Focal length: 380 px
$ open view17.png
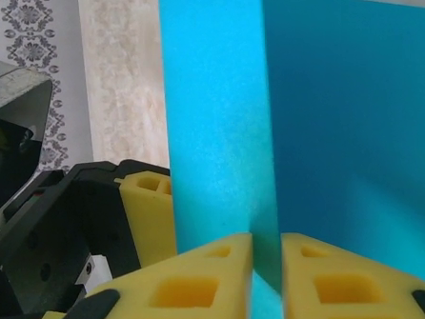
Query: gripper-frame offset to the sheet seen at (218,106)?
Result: left 0.5 inches, up 1.3 inches, forward 0.7 inches
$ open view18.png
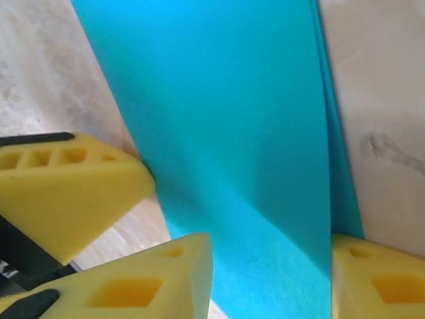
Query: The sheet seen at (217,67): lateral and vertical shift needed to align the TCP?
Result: left 0.5 inches, up 1.6 inches
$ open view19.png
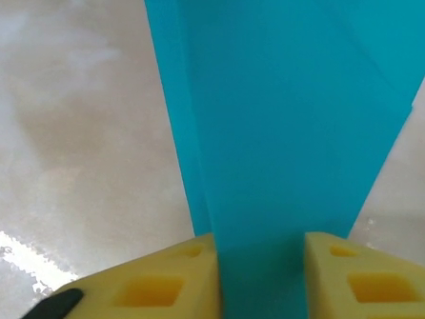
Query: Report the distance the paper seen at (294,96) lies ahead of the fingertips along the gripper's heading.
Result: about 1.1 inches
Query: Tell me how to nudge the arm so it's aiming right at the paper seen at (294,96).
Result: right 0.3 inches, up 1.2 inches
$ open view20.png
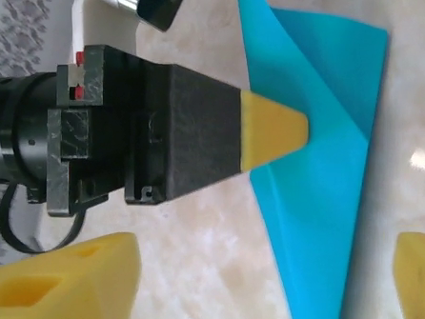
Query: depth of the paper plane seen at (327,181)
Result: about 7.3 inches
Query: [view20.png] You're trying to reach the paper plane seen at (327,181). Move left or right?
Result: right
